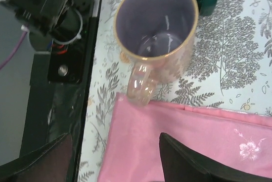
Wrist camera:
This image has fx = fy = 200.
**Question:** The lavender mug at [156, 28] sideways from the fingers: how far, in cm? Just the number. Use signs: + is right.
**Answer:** +5.6

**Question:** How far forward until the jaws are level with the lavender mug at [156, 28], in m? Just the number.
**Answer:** 0.184

